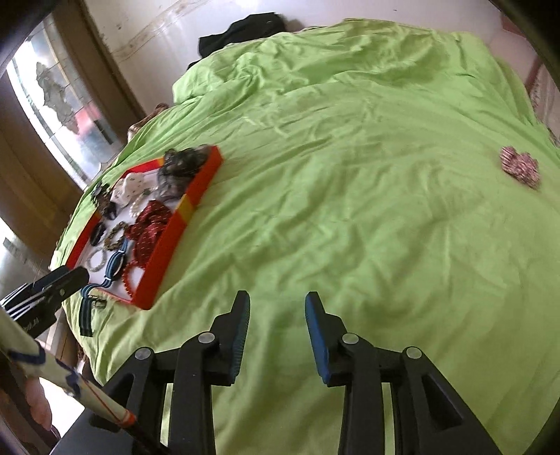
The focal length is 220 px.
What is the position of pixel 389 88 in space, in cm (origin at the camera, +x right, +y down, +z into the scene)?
(25.1, -33.9, 33.6)

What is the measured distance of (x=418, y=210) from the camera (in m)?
0.181

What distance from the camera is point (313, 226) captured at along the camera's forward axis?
207 mm

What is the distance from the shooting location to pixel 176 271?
0.218m

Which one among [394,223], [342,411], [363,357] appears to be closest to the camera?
[363,357]

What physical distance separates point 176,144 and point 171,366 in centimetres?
52.0

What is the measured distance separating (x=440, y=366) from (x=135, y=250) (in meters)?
0.315

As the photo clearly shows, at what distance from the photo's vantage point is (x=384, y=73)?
325 mm

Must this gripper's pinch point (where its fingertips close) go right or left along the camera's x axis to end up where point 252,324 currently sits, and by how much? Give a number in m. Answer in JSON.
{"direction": "left", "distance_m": 0.019}

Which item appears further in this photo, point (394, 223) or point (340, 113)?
point (340, 113)

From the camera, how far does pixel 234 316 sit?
9.3cm

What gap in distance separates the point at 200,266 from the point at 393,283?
173mm

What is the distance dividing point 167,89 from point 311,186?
1.199 metres

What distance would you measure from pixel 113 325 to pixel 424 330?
0.310 meters

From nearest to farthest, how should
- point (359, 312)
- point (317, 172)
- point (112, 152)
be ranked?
1. point (359, 312)
2. point (317, 172)
3. point (112, 152)

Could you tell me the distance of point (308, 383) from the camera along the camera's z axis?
0.121 metres

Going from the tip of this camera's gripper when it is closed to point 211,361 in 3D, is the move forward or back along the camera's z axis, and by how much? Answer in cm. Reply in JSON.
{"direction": "back", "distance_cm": 6.2}

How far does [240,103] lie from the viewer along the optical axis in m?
0.490

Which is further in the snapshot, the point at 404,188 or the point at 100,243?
the point at 100,243

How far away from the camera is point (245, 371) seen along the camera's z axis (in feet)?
0.449

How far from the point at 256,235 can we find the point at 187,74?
0.722 meters

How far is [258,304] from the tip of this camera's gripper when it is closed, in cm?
4.5

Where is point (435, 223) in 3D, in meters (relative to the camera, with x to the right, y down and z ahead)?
(0.155, -0.017, 0.167)

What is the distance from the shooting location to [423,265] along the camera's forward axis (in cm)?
14.9

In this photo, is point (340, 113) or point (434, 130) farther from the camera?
point (340, 113)

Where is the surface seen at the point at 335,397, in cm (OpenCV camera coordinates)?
(3.9, 10.3, 11.1)

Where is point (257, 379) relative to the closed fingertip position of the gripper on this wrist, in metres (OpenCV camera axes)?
(-0.014, 0.062, 0.002)
